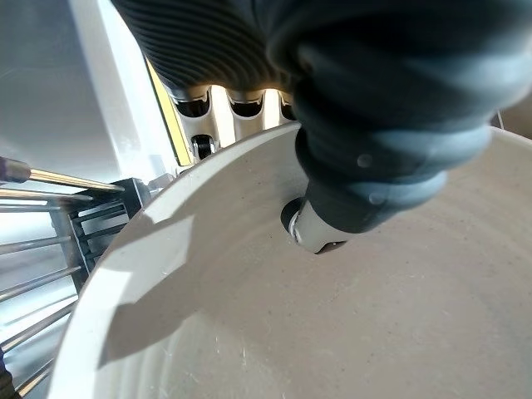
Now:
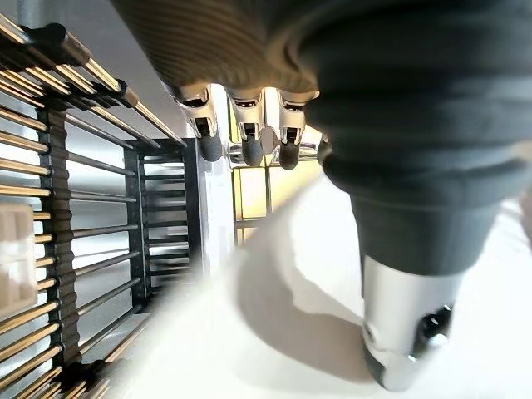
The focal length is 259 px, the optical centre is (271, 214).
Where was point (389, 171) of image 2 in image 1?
on the gripper
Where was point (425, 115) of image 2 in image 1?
on the gripper
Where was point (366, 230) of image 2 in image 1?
on the gripper
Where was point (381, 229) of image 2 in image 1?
on the gripper
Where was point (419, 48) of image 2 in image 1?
on the gripper
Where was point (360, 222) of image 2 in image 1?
on the gripper
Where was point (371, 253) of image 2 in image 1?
on the gripper
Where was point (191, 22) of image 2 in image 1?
on the gripper
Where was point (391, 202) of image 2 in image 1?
on the gripper
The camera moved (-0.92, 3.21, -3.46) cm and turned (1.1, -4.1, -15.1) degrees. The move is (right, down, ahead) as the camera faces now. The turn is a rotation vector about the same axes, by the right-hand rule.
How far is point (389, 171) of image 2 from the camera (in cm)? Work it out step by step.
In image 1: it moves with the camera, so can't triangulate
Depth: about 5.7 cm
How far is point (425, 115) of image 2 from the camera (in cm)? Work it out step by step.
In image 1: it moves with the camera, so can't triangulate
Depth: about 4.7 cm
